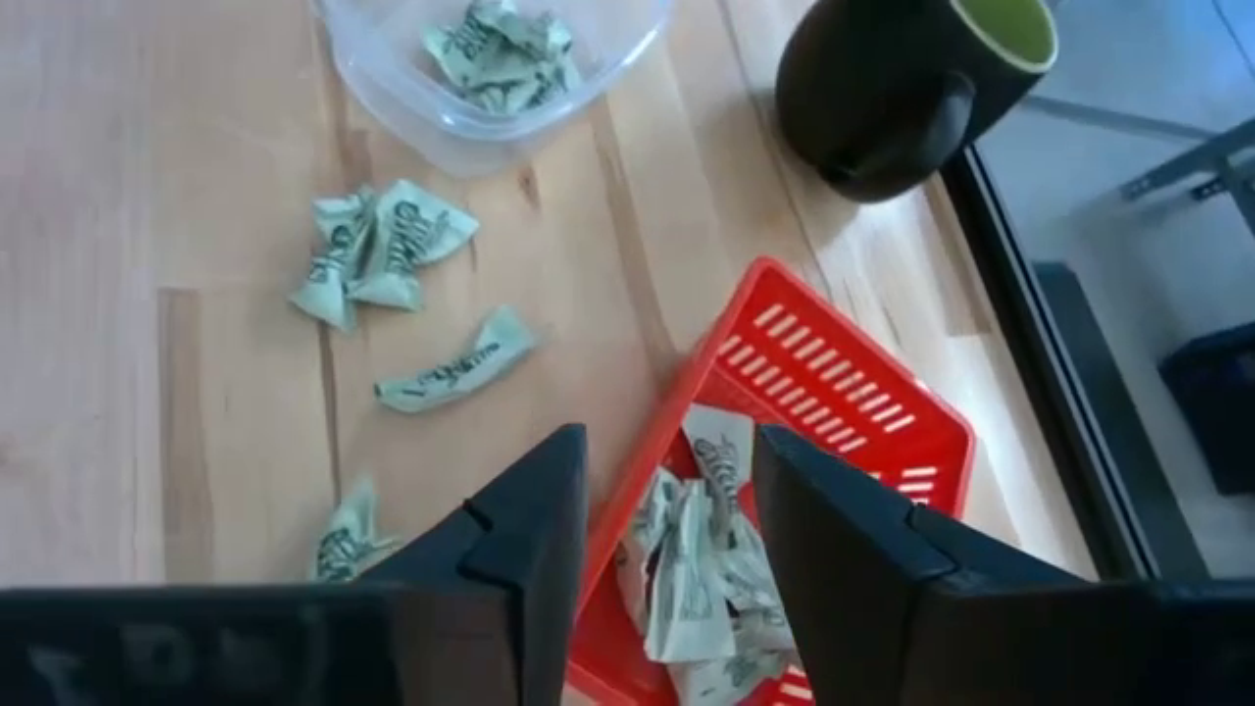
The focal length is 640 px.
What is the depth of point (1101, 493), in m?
0.33
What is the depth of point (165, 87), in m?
0.21
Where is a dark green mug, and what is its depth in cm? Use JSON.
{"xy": [904, 75], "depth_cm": 27.3}
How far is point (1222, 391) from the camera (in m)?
1.98
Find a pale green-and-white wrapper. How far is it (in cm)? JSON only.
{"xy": [416, 393], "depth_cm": 20.8}
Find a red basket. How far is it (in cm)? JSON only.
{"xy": [787, 365], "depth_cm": 25.6}
